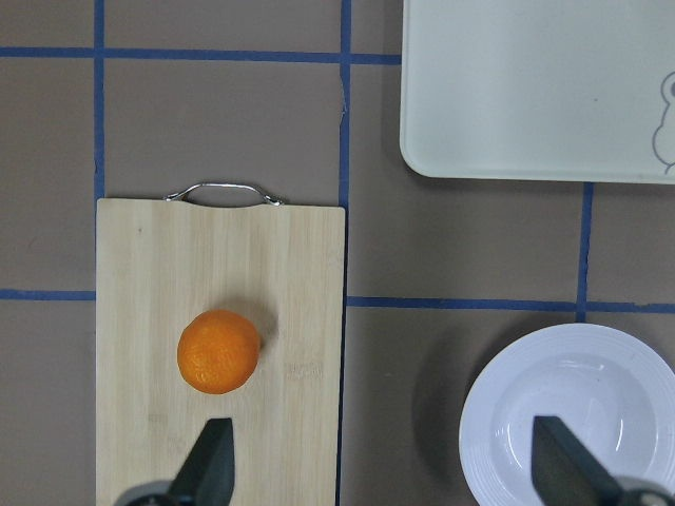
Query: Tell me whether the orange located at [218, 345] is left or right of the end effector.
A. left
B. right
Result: A. left
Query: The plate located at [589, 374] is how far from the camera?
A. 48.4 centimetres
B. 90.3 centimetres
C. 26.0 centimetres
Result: A. 48.4 centimetres
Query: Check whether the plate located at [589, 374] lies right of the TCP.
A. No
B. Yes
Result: B. Yes
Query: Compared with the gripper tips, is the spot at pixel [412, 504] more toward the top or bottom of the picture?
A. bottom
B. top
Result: A. bottom
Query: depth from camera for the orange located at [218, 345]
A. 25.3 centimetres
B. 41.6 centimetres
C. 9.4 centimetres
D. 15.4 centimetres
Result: B. 41.6 centimetres
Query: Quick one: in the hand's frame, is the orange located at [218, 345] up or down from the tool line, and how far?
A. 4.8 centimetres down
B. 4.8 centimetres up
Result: A. 4.8 centimetres down
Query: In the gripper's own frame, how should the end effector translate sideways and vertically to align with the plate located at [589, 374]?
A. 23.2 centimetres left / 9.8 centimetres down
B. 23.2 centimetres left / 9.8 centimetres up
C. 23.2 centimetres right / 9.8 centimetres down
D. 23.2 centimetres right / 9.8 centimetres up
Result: C. 23.2 centimetres right / 9.8 centimetres down
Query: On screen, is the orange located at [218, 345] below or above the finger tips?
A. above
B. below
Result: A. above
